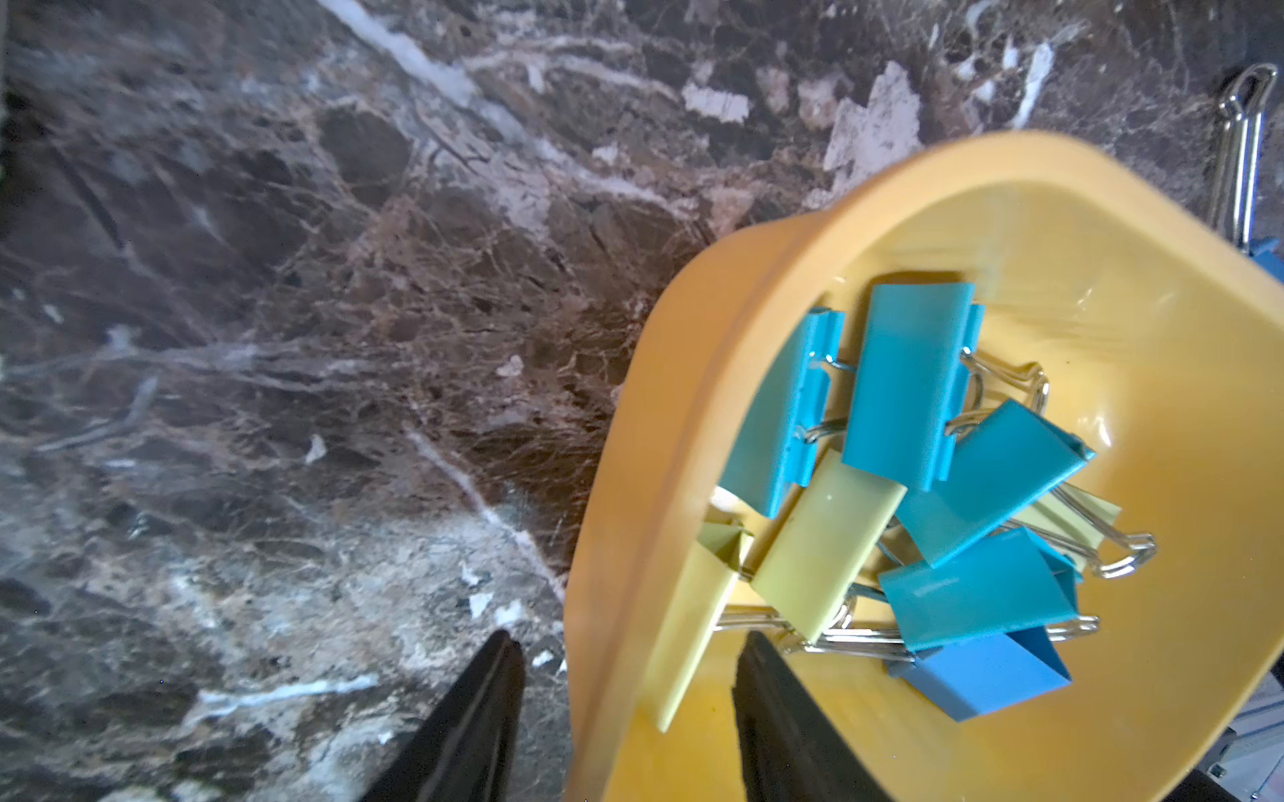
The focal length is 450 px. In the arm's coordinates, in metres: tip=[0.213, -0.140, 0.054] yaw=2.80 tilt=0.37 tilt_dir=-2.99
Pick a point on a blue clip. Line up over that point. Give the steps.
Blue clip: at (773, 452)
Where the gripper would land: (583, 535)
Offset right in the image ≈ 0.045 m
Offset up in the image ≈ 0.029 m
Image right, in the arm's axes = (cos(yaw), sin(yaw)) = (cos(2.80), sin(2.80)) = (-0.942, 0.335)
Image up, in the arm's axes = (-sin(yaw), cos(yaw)) = (-0.335, -0.942)
Move = offset right × image right + offset up × image up = 0.045 × (-0.942, 0.335) + 0.029 × (-0.335, -0.942) = (-0.052, -0.012) m
Target = tip + move = (0.213, -0.140) + (-0.052, -0.012) = (0.161, -0.152) m
Length of the move = √((-0.052)² + (-0.012)²) = 0.053 m
Already lined up (within 0.02 m)? 0.053 ≥ 0.02, so no
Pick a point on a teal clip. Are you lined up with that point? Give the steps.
Teal clip: at (1018, 455)
Where the gripper would land: (583, 535)
Offset right in the image ≈ 0.118 m
Offset up in the image ≈ 0.024 m
Image right, in the arm's axes = (cos(yaw), sin(yaw)) = (cos(2.80), sin(2.80)) = (-0.942, 0.335)
Image up, in the arm's axes = (-sin(yaw), cos(yaw)) = (-0.335, -0.942)
Move = offset right × image right + offset up × image up = 0.118 × (-0.942, 0.335) + 0.024 × (-0.335, -0.942) = (-0.119, 0.017) m
Target = tip + move = (0.213, -0.140) + (-0.119, 0.017) = (0.094, -0.123) m
Length of the move = √((-0.119)² + 0.017²) = 0.120 m
Lined up (within 0.02 m)? 0.120 ≥ 0.02, so no
